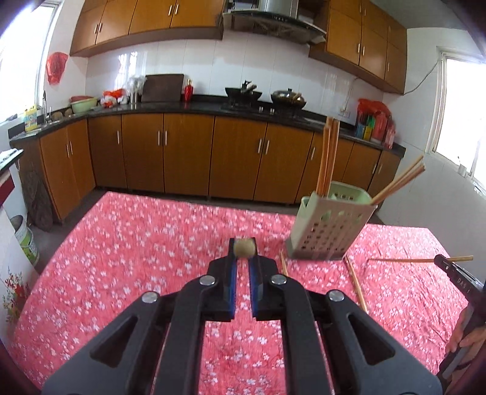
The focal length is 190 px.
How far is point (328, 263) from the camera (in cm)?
33.5
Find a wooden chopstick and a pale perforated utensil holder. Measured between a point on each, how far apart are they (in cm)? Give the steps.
Wooden chopstick: at (244, 247), depth ≈ 10.9 cm
Pale perforated utensil holder: at (329, 228), depth ≈ 29.6 cm
Offset in the image plane ≈ 15.2 cm
Depth offset = 29.6 − 10.9 = 18.7 cm
Straight-line distance = √(offset in the image plane² + depth offset²) = √(15.2² + 18.7²) = 24.1 cm
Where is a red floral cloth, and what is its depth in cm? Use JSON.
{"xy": [121, 258], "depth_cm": 26.5}
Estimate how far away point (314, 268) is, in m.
0.322
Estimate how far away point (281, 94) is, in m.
1.377
